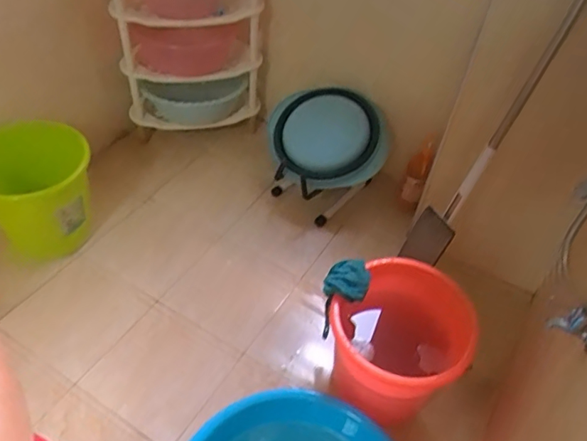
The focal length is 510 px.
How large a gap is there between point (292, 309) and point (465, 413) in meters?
0.574

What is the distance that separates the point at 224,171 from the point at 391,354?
0.841 meters

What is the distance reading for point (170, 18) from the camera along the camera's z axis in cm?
150.3

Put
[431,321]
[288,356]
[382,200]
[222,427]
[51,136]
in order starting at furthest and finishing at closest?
[382,200]
[288,356]
[51,136]
[431,321]
[222,427]

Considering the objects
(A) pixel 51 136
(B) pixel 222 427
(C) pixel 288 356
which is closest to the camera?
(B) pixel 222 427

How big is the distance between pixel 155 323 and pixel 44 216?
415mm

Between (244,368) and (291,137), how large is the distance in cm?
75.6

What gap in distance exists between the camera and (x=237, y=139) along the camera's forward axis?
181.3 centimetres

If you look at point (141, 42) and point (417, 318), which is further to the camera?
point (141, 42)

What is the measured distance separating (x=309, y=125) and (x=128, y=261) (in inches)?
27.82

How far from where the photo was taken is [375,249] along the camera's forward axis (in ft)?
5.274

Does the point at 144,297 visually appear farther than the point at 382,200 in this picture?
No

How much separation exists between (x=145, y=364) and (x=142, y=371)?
0.019 meters

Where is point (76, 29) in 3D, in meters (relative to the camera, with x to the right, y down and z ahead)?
(-0.630, -0.554, 1.490)

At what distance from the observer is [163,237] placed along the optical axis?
5.295 feet

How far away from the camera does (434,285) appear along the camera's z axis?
119.2 centimetres

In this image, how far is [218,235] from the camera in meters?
1.654

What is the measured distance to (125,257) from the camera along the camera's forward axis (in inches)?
61.06

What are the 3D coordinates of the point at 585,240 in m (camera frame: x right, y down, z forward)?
(0.498, 0.033, 0.877)

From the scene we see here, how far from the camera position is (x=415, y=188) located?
1.708 metres

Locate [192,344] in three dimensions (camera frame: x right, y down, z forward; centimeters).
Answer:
(-26.6, 32.9, 136.1)

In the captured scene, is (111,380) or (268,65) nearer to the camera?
(111,380)

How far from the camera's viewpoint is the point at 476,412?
1.433 metres
